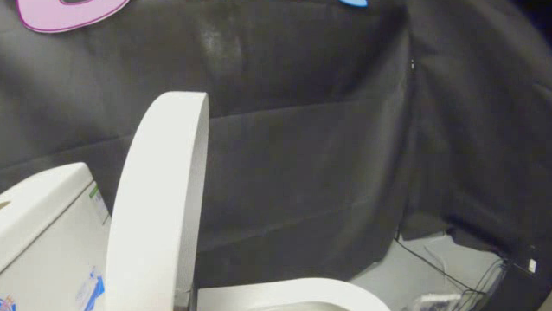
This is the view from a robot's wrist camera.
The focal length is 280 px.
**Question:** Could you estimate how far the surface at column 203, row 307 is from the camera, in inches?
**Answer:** 15.3 in.

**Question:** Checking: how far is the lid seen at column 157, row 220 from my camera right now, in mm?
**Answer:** 111 mm.

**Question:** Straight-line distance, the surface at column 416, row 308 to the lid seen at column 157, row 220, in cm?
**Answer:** 93.1 cm.

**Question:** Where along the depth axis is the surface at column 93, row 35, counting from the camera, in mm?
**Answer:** 455 mm.

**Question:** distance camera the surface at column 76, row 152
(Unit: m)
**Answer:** 0.485 m.

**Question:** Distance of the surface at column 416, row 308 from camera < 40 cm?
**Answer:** No.

